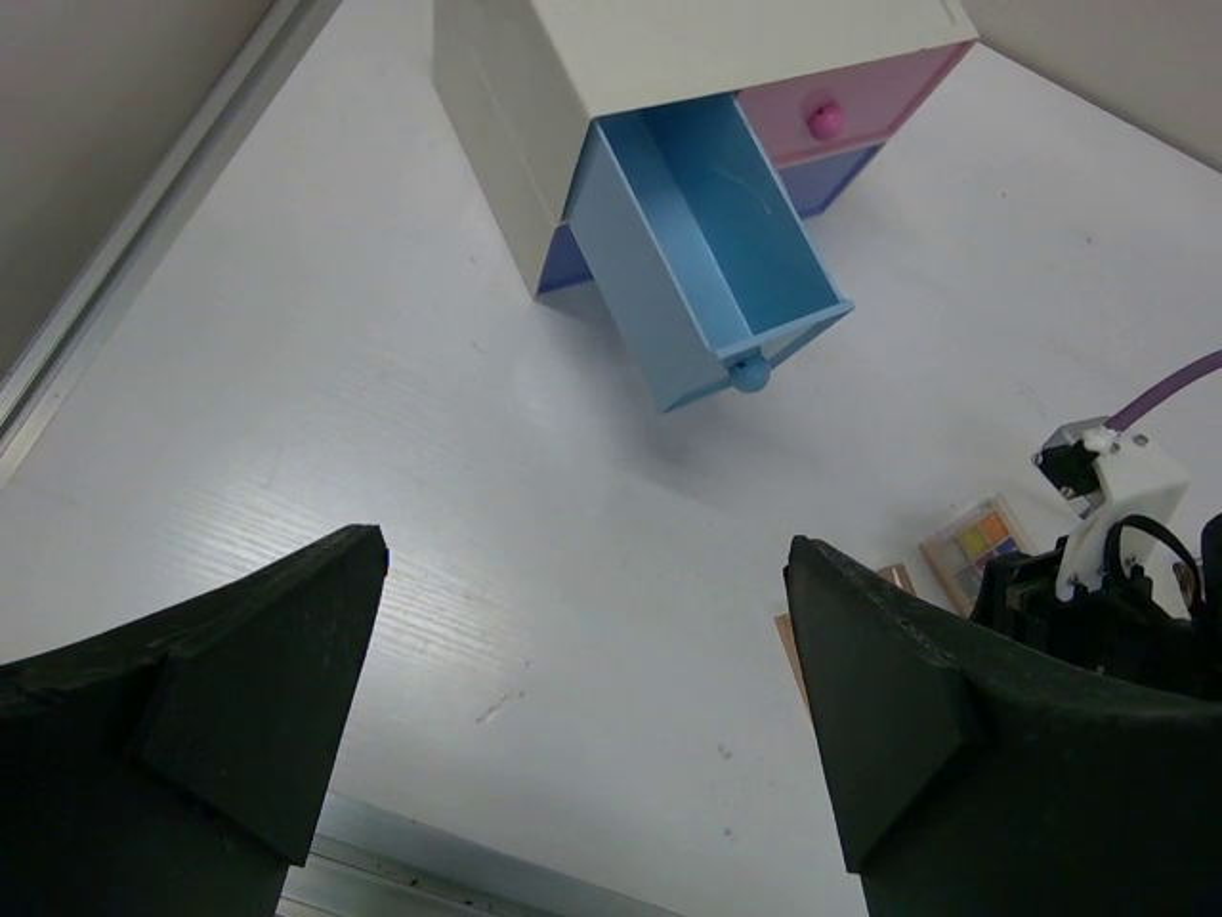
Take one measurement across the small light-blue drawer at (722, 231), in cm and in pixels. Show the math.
Physical size: about 9.5 cm
Opposite edges: (603, 293), (788, 198)
Apparent size = sqrt((788 - 603)^2 + (293 - 198)^2) = 208 px
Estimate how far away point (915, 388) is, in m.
0.51
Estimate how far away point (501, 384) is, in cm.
43.5
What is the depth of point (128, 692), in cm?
7.3
